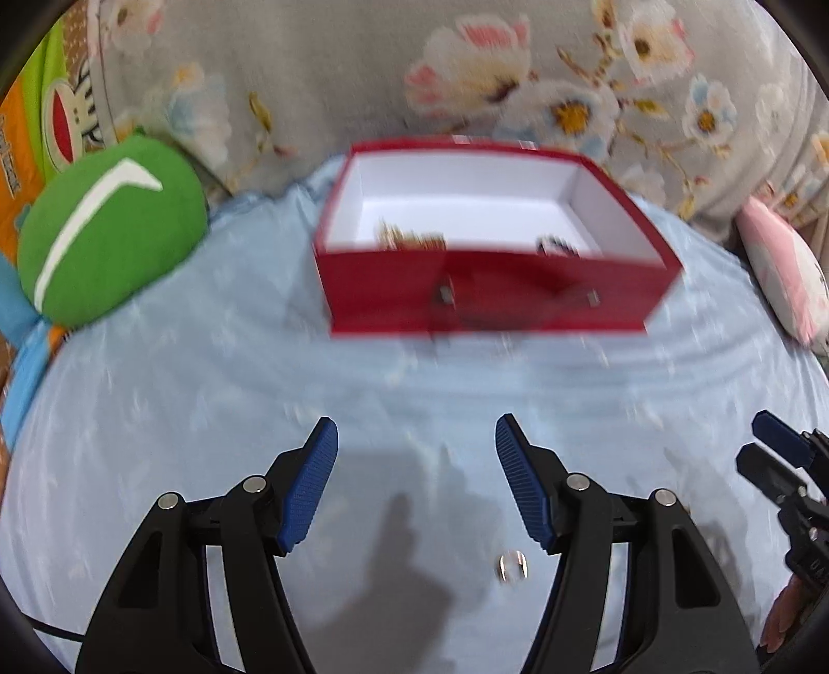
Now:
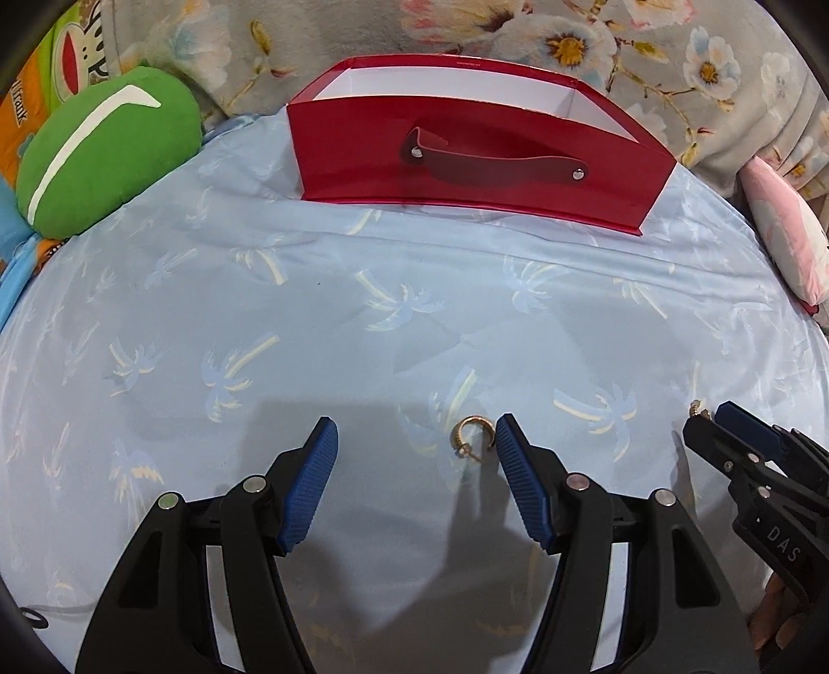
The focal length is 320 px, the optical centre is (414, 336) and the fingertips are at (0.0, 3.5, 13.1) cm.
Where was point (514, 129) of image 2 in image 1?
[534, 267]
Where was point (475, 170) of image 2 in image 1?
[499, 312]
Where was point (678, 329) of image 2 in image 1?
[673, 437]
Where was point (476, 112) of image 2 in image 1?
[503, 261]
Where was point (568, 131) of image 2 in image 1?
[584, 264]
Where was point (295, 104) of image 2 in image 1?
[322, 256]
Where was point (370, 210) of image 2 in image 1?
[404, 354]
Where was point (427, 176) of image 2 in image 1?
[453, 313]
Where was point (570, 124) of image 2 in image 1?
[586, 259]
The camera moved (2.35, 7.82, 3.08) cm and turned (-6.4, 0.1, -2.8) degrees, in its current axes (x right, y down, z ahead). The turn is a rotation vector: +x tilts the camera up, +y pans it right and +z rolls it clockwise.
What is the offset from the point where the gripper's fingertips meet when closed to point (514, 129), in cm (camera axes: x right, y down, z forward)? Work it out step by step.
Match in image 1: (534, 267)
Lens distortion: too large to triangulate
Depth by eye: about 18.5 cm
Right of the camera: about 7.1 cm
Down from the camera: about -14.7 cm
Offset = (right, down, depth) - fingertips = (7.1, -14.7, 18.5) - (0.0, 3.5, 13.1) = (7.1, -18.2, 5.4) cm
Between the fingers? no
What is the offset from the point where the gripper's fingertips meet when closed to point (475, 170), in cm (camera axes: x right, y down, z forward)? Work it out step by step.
Match in image 1: (499, 312)
Lens distortion: too large to triangulate
Depth by eye: about 19.6 cm
Right of the camera: about 4.2 cm
Down from the camera: about -11.4 cm
Offset = (right, down, depth) - fingertips = (4.2, -11.4, 19.6) - (0.0, 3.5, 13.1) = (4.2, -14.9, 6.5) cm
Between the fingers? no
